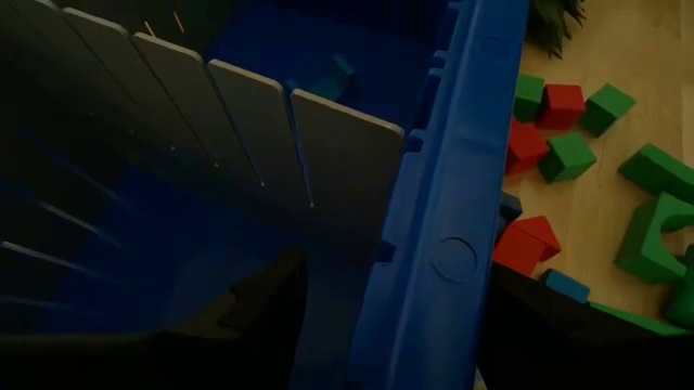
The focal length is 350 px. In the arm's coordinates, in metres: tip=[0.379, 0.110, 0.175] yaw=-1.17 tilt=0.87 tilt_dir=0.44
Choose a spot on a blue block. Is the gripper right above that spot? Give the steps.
Blue block: at (555, 277)
Where the gripper would land: (382, 259)
Offset right in the picture ≈ 0.134 m
Offset up in the picture ≈ 0.039 m (as if seen from straight overhead; perspective puts the point's pixel below the landing spot)
Picture right, in the arm's axes = (cos(yaw), sin(yaw)) = (cos(-1.17), sin(-1.17)) = (0.390, -0.921)
Picture up, in the arm's axes = (-sin(yaw), cos(yaw)) = (0.921, 0.390)
Move = offset right · picture right + offset up · picture up = 0.134 · (0.390, -0.921) + 0.039 · (0.921, 0.390) = (0.088, -0.108) m
New position = tip + move = (0.379, 0.110) + (0.088, -0.108) = (0.467, 0.002) m
Length of the move = √(0.088² + (-0.108)²) = 0.139 m
Lined up (within 0.02 m)? 0.139 ≥ 0.02, so no
